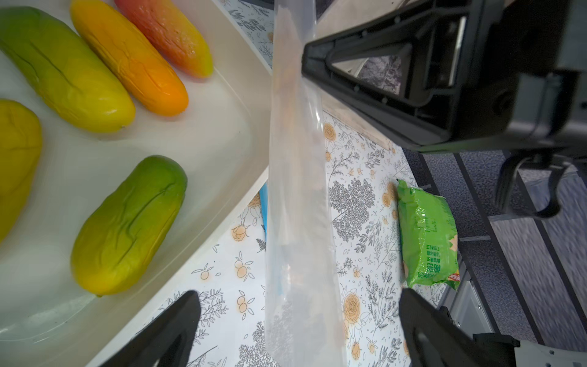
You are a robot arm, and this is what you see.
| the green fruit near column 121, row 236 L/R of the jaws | left |
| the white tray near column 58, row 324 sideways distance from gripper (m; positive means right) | -0.188 |
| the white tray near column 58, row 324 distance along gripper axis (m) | 0.036 |
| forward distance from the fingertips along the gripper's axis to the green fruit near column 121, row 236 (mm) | 61 |
